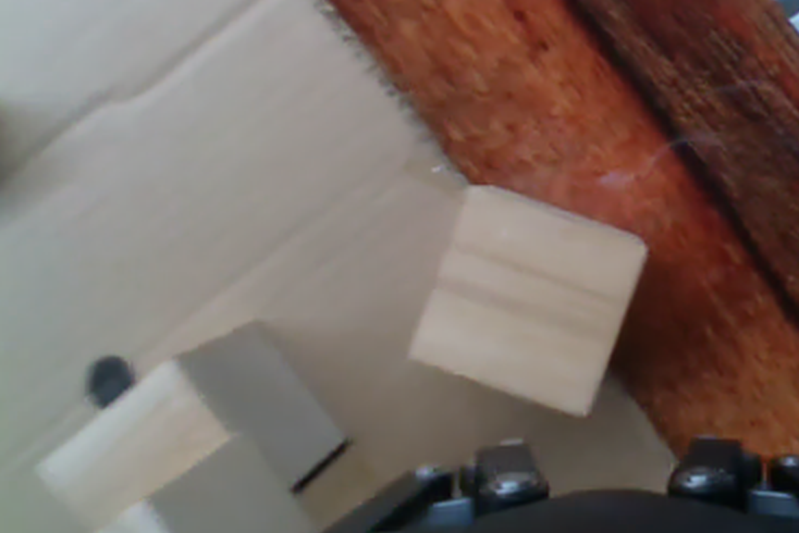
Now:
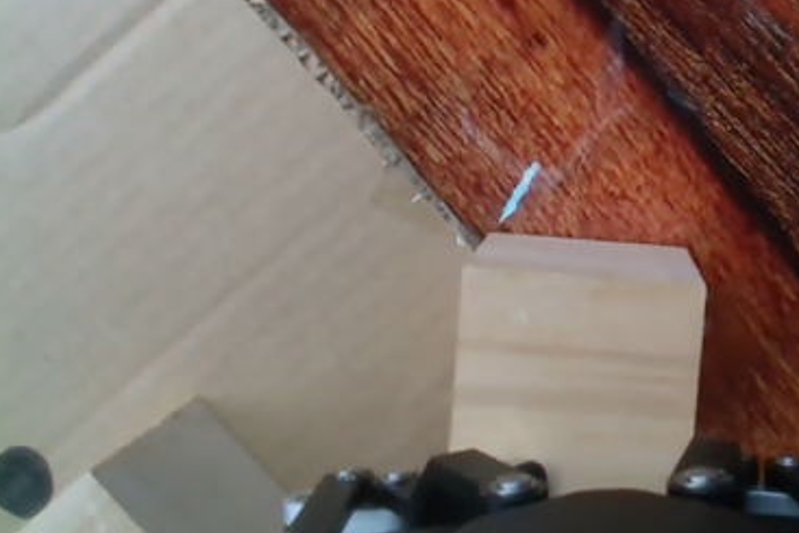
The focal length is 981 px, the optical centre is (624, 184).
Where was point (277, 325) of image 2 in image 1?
[324, 265]
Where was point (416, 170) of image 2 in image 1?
[441, 146]
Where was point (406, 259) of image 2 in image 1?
[429, 217]
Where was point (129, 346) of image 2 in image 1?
[207, 277]
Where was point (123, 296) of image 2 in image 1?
[205, 236]
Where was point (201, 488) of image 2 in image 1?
[258, 383]
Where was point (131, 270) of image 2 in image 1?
[213, 216]
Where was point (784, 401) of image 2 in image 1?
[728, 349]
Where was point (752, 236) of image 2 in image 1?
[708, 210]
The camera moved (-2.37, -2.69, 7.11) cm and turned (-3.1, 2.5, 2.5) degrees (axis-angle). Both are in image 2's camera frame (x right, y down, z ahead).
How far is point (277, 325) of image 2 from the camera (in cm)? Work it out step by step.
In image 1: (324, 265)
Lens distortion: small
With the camera's turn undone = (324, 265) rotated by (3.1, -2.5, -2.5) degrees = (280, 227)
Shift in y = 227 - 325 = -98 px
Pixels from centre = 227 - 184 = 43 px
Depth = (focal length × move down - pixels from centre × move ahead) / shift = (981 × (-2.69) - 43 × 7.11) / (-98) = (-2638.89 - 305.73) / (-98) = -2944.62 / (-98) = 30.0 cm
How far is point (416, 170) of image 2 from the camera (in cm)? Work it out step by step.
In image 1: (441, 146)
Lens distortion: small
With the camera's turn undone = (441, 146) rotated by (3.1, -2.5, -2.5) degrees = (393, 101)
Shift in y = 101 - 170 = -69 px
Pixels from centre = 101 - 184 = -83 px
Depth = (focal length × move down - pixels from centre × move ahead) / shift = (981 × (-2.69) - (-83) × 7.11) / (-69) = (-2638.89 - (-590.13)) / (-69) = -2048.76 / (-69) = 29.7 cm
